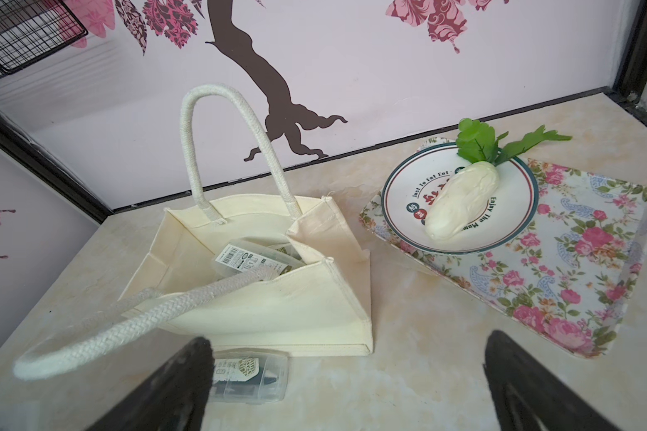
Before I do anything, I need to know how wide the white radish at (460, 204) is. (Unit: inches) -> 2.2 inches.
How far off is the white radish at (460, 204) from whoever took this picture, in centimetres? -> 34.0 centimetres.
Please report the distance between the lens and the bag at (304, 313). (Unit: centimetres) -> 27.3 centimetres.
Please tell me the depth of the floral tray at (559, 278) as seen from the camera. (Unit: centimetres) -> 29.7 centimetres.
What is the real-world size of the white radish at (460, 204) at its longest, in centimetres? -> 12.4 centimetres.
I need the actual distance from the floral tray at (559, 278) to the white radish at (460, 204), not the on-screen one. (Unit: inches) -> 4.8 inches.
